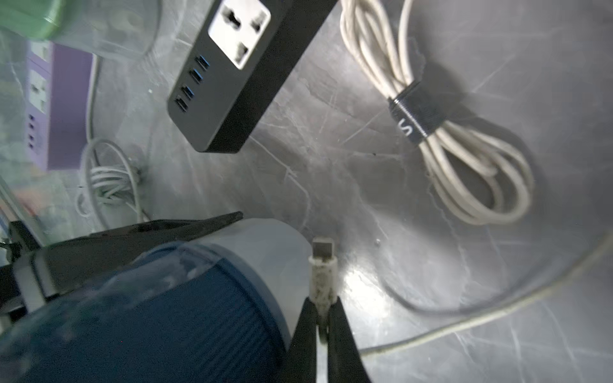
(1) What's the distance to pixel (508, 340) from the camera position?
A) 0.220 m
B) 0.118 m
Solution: B) 0.118 m
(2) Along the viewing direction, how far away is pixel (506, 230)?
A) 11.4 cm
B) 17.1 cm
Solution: A) 11.4 cm
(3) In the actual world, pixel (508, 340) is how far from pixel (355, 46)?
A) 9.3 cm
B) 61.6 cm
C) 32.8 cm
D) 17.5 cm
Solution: D) 17.5 cm
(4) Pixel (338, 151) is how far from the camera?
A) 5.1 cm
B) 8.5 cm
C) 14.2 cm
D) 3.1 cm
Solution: C) 14.2 cm
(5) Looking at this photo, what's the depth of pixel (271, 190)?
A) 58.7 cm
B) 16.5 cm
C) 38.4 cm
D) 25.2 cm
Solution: B) 16.5 cm
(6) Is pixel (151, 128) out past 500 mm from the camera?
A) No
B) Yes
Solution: A) No
